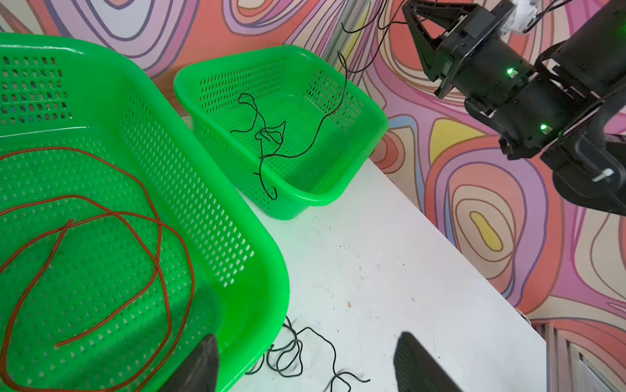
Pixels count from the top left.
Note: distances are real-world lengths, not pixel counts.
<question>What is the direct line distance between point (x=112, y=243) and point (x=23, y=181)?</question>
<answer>around 10.9 centimetres</answer>
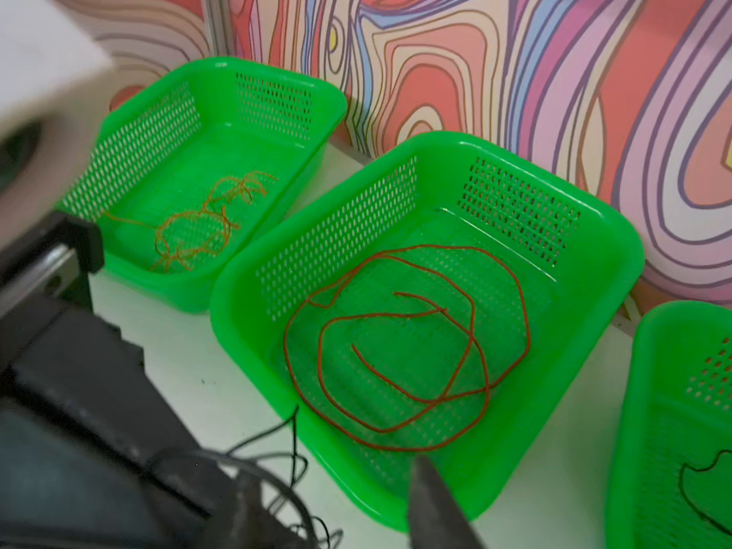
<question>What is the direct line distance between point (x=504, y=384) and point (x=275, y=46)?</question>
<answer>around 60.1 centimetres</answer>
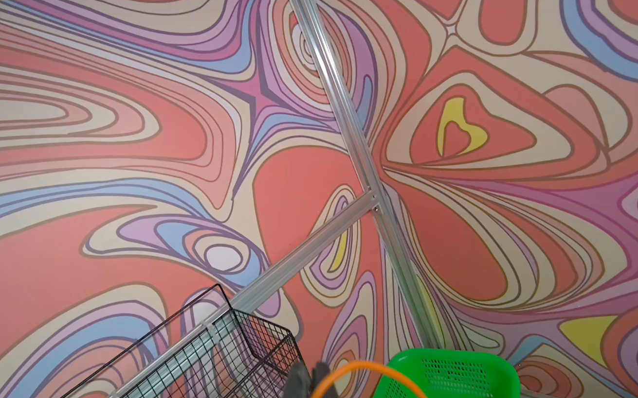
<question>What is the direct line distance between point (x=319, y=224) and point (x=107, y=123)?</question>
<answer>around 40.9 centimetres</answer>
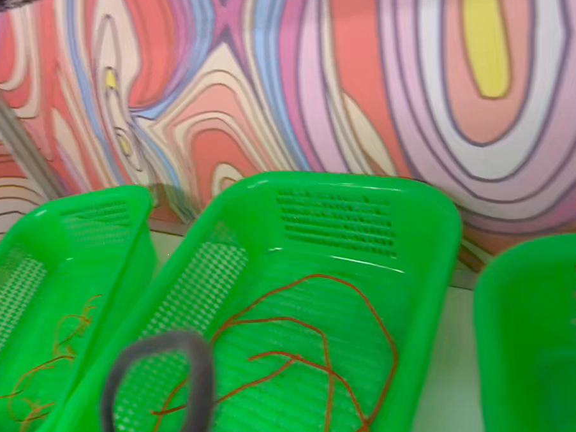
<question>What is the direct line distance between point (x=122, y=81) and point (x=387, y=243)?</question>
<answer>around 39.1 centimetres</answer>
